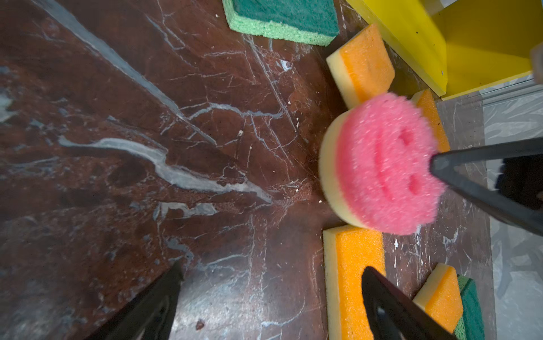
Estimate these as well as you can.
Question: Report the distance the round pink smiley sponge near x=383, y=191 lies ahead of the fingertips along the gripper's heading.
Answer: 0.054 m

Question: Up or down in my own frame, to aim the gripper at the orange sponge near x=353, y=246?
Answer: Down

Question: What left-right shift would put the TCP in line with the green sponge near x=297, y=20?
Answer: Right by 0.025 m

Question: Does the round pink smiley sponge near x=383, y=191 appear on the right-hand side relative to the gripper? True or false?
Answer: True

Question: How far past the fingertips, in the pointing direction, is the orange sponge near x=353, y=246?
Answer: 0.067 m

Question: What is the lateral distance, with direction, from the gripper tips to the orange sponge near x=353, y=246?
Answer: Right by 0.079 m

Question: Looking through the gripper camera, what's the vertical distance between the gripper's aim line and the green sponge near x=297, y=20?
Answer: Up by 0.121 m

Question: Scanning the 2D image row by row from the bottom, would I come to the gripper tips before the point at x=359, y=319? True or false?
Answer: False

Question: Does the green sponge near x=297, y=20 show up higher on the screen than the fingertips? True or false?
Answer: True

